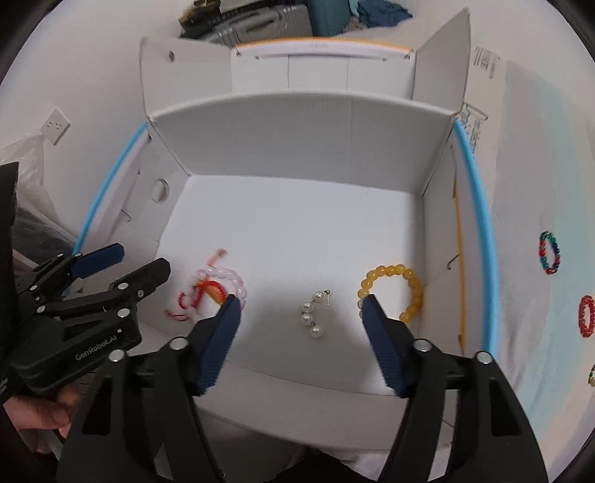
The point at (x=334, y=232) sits 9 inches from the camera.
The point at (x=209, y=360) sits 3 inches from the camera.
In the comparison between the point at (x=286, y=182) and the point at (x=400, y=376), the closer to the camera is the point at (x=400, y=376).
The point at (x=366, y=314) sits 4 inches from the camera.
